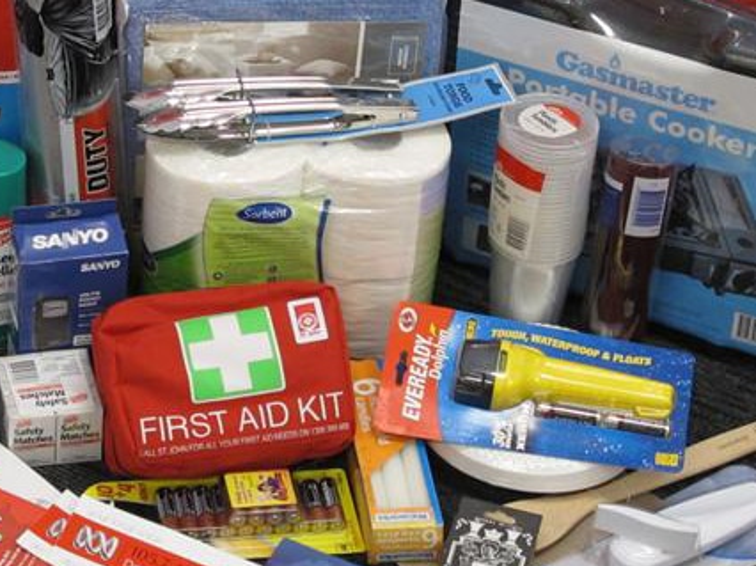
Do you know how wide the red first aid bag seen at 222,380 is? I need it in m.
Best guess: 0.17 m.
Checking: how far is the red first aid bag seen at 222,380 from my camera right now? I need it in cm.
That's 190 cm.
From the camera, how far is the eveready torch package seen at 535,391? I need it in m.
Roughly 1.94 m from the viewpoint.
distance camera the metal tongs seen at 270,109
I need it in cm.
About 199 cm from the camera.
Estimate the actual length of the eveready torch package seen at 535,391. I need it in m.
Best guess, 0.21 m.
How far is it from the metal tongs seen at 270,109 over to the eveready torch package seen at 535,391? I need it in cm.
I get 27 cm.
